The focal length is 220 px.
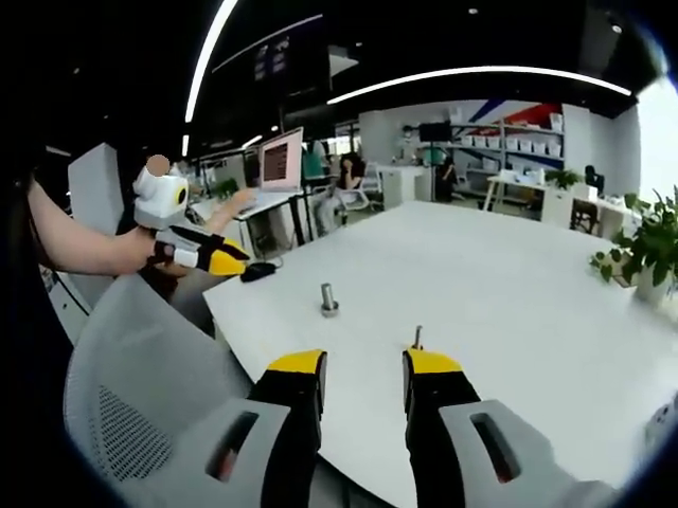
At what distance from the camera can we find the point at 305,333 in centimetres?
39.0

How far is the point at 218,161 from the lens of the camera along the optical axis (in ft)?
14.070

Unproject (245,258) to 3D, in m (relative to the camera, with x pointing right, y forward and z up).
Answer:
(-0.164, 0.305, -0.009)

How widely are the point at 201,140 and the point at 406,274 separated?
5.579 m

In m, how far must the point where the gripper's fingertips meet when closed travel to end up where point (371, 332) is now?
0.268

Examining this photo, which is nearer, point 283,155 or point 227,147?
point 283,155

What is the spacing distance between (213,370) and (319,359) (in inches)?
11.91

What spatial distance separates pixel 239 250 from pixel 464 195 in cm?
501.1

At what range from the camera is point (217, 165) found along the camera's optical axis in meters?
4.309

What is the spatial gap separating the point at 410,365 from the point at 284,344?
339 mm

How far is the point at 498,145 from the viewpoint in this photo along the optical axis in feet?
12.581

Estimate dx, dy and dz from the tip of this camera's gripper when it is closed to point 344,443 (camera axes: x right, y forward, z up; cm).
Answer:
(-2.4, 6.9, -17.6)

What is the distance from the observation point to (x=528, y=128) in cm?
315.1

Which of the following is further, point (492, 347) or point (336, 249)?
point (336, 249)

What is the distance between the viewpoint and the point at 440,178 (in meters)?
4.077

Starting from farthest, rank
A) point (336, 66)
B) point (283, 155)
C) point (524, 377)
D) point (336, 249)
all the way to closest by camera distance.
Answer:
point (336, 66) → point (283, 155) → point (336, 249) → point (524, 377)

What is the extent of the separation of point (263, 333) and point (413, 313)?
0.298 metres

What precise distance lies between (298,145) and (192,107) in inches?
166.79

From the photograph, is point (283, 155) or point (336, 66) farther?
point (336, 66)

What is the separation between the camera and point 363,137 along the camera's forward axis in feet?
18.689

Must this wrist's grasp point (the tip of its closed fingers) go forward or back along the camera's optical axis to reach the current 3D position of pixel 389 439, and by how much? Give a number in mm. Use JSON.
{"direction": "forward", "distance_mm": 69}

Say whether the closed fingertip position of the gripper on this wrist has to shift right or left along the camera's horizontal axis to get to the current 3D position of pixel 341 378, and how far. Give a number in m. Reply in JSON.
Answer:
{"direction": "left", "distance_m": 0.031}

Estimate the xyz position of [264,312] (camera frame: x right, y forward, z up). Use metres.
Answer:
(-0.202, 0.457, -0.134)

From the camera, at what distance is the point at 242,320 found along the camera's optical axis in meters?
0.434

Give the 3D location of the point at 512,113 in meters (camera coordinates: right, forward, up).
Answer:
(3.580, 3.408, 3.172)

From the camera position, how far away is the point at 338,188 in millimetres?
2561

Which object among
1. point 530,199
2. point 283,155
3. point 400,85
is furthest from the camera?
point 400,85
